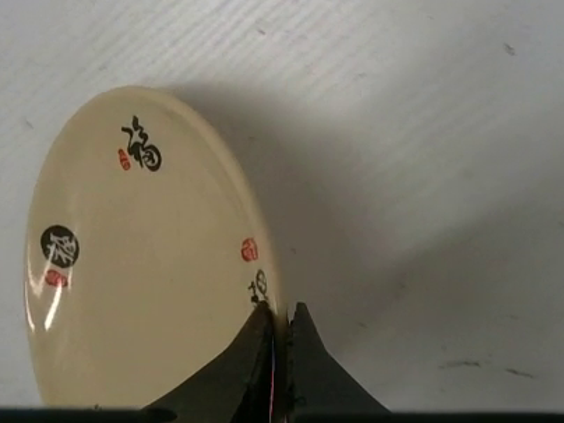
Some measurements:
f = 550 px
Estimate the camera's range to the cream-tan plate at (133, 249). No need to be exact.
The cream-tan plate at (133, 249) sits about 19 cm away.
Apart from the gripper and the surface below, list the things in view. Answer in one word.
Plate
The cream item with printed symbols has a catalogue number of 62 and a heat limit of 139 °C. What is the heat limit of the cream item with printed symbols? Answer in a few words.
139 °C
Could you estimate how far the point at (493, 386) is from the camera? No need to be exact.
The point at (493, 386) sits about 20 cm away.
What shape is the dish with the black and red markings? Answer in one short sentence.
It is round.
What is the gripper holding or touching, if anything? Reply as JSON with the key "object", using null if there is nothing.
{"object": "plate"}
